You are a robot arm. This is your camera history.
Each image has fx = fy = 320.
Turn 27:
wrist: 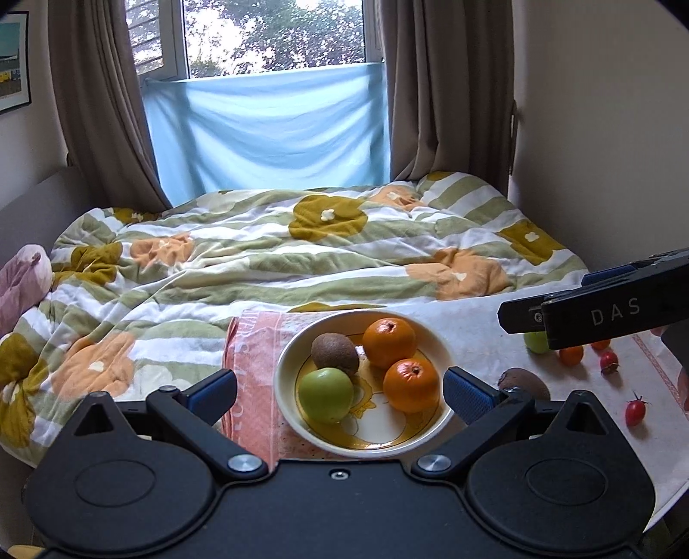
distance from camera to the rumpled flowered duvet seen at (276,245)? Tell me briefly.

Around 98 centimetres.

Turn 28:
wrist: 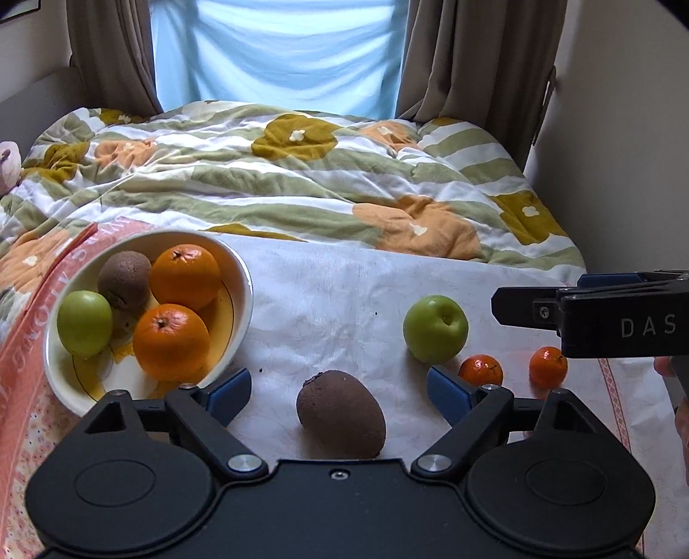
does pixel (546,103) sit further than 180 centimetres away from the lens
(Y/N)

N

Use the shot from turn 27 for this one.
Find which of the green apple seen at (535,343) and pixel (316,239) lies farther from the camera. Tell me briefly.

pixel (316,239)

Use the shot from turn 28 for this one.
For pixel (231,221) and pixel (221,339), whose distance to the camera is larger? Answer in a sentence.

Pixel (231,221) sits farther back.

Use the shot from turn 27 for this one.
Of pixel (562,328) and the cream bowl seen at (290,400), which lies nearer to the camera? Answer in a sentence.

I'd say pixel (562,328).

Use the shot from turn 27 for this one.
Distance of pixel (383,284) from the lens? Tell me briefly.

Around 79 centimetres.

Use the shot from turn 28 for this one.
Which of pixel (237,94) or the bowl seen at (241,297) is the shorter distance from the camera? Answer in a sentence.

The bowl seen at (241,297) is in front.

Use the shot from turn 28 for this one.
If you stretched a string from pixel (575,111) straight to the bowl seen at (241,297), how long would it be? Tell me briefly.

Looks like 129 centimetres.

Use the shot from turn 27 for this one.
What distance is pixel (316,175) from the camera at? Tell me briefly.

152 centimetres.

